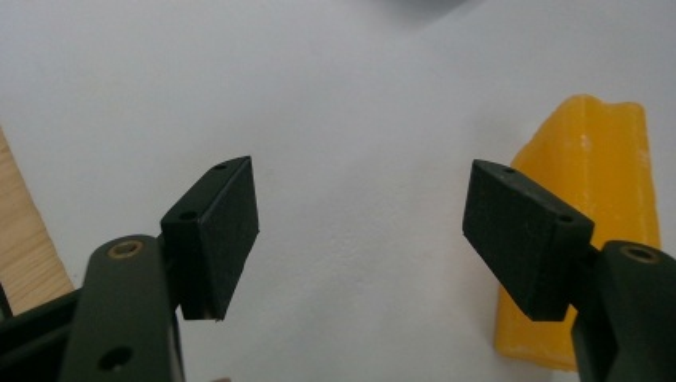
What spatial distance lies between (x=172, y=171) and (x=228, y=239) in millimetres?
143

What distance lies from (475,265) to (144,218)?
0.185 metres

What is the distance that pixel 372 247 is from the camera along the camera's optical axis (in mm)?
188

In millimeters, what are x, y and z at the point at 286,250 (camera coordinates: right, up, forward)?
(-28, -32, 187)

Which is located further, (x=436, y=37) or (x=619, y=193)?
(x=436, y=37)

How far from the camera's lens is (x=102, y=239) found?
190 mm

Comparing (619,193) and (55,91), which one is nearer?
(619,193)

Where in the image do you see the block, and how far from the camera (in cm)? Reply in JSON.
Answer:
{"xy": [595, 198], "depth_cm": 13.1}

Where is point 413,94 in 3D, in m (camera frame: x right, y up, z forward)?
(0.050, 0.064, 0.230)

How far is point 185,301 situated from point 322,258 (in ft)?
0.364

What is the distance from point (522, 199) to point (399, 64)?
0.181 metres

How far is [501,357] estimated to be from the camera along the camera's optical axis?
0.165 meters

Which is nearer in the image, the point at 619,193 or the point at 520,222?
the point at 520,222

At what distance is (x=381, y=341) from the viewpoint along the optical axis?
16.8cm

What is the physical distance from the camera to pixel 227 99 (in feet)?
0.753

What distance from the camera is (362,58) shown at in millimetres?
244

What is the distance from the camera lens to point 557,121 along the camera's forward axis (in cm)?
15.4

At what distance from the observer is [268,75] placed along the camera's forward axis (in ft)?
0.779
